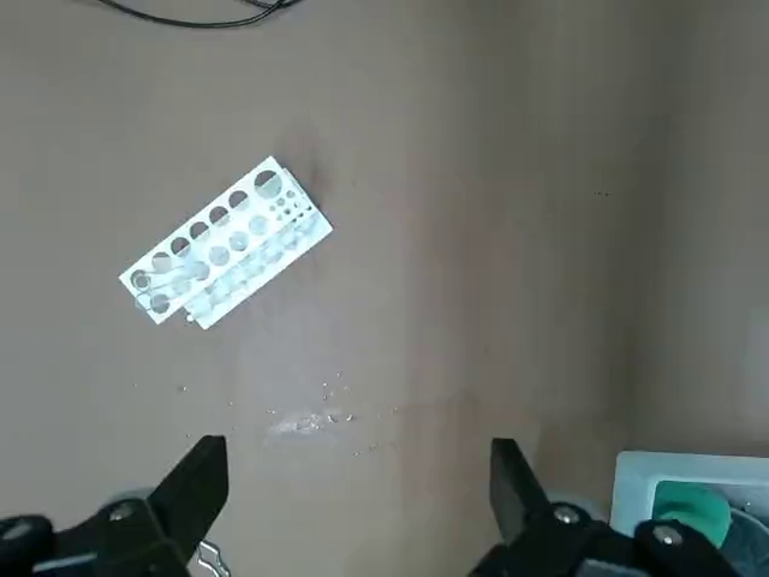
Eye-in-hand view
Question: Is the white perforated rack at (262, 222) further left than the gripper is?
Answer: Yes

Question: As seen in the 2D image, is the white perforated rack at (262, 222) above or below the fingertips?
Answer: Above

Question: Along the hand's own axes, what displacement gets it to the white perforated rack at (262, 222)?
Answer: Left by 13.6 cm, then up by 8.4 cm, then forward by 37.3 cm

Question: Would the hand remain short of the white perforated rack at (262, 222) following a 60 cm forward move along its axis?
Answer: No

